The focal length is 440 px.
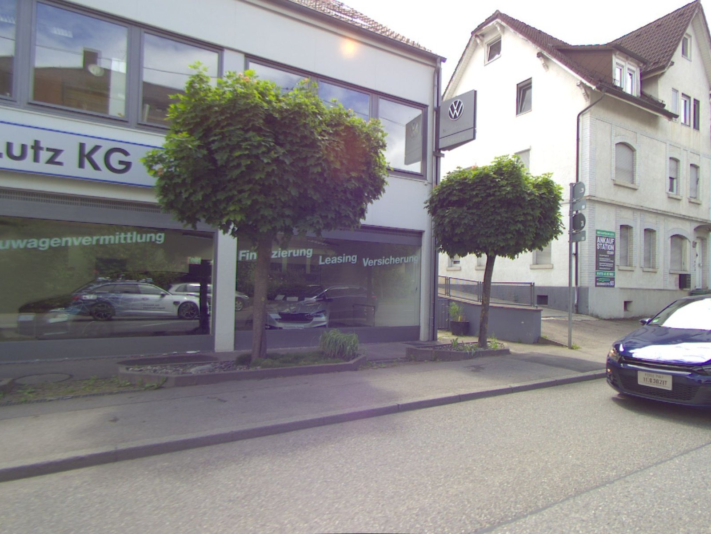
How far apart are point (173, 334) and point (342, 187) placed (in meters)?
4.79

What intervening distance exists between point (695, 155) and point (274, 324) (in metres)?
20.4

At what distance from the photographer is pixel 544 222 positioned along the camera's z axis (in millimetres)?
9106

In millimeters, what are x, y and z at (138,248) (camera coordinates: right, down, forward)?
(-6768, -567, 13875)

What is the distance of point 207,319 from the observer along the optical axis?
9490mm

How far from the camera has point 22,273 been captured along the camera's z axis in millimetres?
12567

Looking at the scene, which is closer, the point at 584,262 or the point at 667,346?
the point at 667,346

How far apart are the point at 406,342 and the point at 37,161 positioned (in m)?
7.43

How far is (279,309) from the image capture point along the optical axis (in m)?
11.0

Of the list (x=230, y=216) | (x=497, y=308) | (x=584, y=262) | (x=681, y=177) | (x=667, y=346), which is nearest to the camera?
(x=667, y=346)

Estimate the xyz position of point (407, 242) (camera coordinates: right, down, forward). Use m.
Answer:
(1.48, -0.66, 12.33)

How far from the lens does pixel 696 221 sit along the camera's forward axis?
18.8 m

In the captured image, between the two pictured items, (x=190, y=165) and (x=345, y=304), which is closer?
(x=190, y=165)

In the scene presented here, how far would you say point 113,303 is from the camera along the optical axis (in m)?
16.5

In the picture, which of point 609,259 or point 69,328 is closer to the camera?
point 69,328

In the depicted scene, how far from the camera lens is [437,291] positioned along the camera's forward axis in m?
14.1

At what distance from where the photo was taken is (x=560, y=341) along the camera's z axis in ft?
31.6

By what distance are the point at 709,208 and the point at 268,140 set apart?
898 inches

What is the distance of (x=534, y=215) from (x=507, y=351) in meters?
2.74

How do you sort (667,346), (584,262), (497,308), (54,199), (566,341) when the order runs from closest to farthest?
(667,346) → (54,199) → (566,341) → (497,308) → (584,262)

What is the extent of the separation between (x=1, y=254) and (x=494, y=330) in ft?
44.5

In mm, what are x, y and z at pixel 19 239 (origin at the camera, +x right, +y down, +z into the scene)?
(-9376, -734, 12549)

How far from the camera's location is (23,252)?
1250 cm
